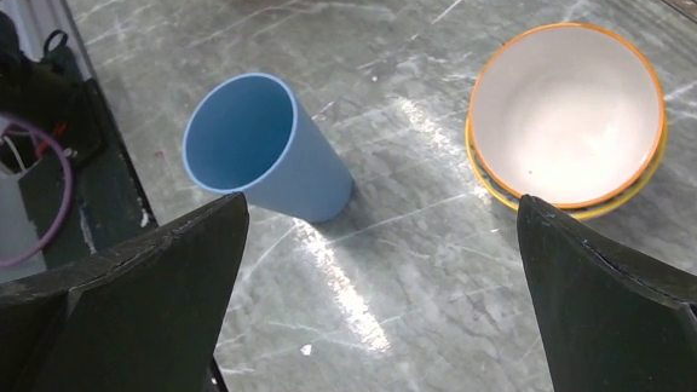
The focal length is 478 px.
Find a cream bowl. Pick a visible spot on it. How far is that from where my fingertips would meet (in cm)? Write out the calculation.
Where the fingertips would meet: at (379, 206), depth ~ 14.9 cm
Cream bowl: at (566, 114), depth ~ 31.1 cm
Ahead = object depth - fingertip depth = 31.1 - 14.9 = 16.2 cm
Right of the fingertips ~ 11.7 cm
Down from the fingertips ~ -4.0 cm
Total distance = sqrt(ahead**2 + right**2 + down**2) = sqrt(16.2**2 + 11.7**2 + (-4.0)**2) = 20.4 cm
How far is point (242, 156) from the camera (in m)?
0.368
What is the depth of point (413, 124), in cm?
42.4
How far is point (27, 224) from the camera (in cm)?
51.4
